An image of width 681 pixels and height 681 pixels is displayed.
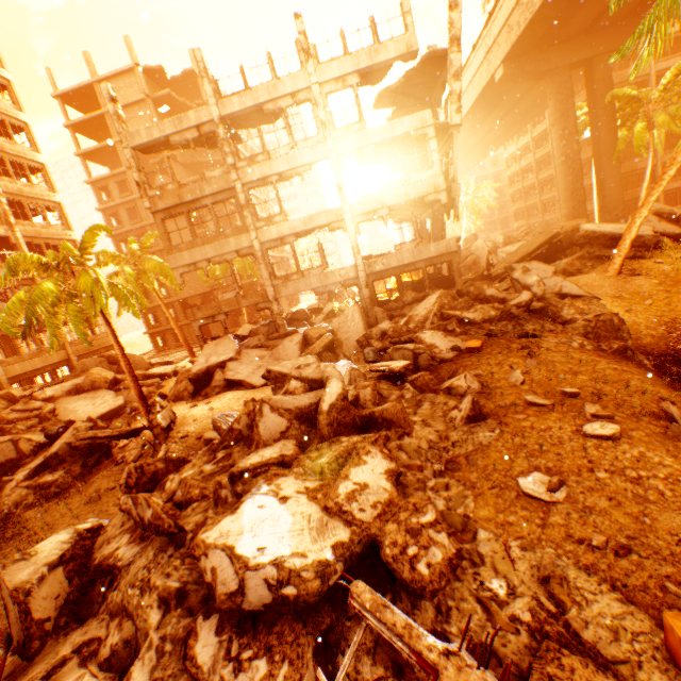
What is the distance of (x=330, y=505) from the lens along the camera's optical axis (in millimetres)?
4703

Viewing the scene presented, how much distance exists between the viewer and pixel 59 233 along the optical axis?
2675cm

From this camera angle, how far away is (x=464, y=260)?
2858 centimetres

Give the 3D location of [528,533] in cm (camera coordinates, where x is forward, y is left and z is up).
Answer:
(427, -235, -242)

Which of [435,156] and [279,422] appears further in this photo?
[435,156]

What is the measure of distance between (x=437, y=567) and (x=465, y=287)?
1126 centimetres

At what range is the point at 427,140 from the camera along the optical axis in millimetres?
18125

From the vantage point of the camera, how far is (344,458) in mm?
5902

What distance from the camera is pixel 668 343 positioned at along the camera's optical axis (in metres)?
10.7

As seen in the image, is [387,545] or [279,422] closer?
[387,545]

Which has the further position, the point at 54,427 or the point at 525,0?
the point at 525,0

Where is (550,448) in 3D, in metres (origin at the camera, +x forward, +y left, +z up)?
(5.39, -3.33, -1.71)

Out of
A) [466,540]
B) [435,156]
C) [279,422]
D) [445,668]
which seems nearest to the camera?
[445,668]

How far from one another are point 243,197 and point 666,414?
17913mm

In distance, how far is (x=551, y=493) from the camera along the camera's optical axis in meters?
4.62

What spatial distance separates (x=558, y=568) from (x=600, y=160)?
3455 centimetres

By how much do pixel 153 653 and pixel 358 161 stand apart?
73.0ft

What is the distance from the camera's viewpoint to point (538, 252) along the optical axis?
55.1ft

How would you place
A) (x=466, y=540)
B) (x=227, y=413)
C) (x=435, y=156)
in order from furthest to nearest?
(x=435, y=156) > (x=227, y=413) > (x=466, y=540)

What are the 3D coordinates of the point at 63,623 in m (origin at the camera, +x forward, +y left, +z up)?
(4.93, 4.01, -4.09)

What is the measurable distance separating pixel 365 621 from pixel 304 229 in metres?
16.9

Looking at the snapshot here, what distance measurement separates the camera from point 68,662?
4.37 m

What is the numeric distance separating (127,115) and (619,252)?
4824cm
